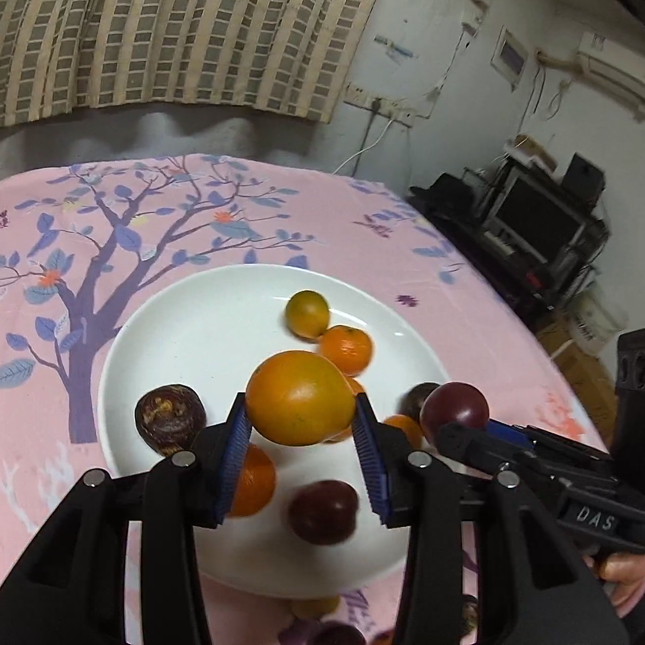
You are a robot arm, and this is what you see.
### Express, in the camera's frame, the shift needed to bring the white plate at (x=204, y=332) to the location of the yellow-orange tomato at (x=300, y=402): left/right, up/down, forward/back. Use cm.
Right: 7.6 centimetres / down: 1.9 centimetres / back: 13.6 centimetres

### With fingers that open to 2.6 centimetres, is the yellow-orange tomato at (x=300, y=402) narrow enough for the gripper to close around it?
No

